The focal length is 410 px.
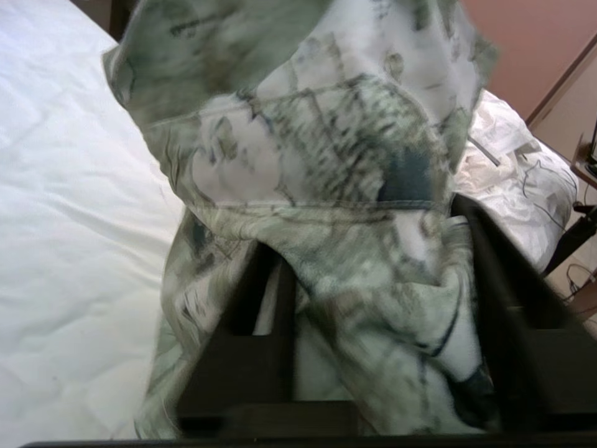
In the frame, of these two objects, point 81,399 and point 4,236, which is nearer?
point 81,399

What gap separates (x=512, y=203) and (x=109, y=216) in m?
0.971

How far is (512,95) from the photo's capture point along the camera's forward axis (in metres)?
2.483

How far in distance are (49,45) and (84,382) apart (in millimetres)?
669

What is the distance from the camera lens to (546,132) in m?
3.611

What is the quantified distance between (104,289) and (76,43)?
59.0cm

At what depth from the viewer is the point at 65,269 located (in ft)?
1.578

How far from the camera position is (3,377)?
0.381 meters

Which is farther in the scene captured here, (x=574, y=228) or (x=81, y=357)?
(x=574, y=228)

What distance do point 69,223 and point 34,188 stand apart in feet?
0.232

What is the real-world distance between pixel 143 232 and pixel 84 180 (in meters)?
0.117

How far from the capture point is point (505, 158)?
1190mm

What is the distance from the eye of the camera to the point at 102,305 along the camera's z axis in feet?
1.518

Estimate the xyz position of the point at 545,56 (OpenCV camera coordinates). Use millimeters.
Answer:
(1515, -1026, 2330)

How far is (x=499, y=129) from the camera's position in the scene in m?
1.261

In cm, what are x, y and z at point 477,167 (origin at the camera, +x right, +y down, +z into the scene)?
(49.3, -15.7, 106.8)

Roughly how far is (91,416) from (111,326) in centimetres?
9.2

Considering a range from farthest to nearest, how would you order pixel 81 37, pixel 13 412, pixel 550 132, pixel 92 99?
pixel 550 132 → pixel 81 37 → pixel 92 99 → pixel 13 412

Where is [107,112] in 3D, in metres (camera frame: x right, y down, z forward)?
(-0.315, -0.186, 0.707)

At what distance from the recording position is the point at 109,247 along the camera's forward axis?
20.54 inches

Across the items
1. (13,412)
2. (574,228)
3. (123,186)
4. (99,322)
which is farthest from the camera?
(574,228)

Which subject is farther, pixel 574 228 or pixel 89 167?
pixel 574 228

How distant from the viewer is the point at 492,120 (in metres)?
1.286
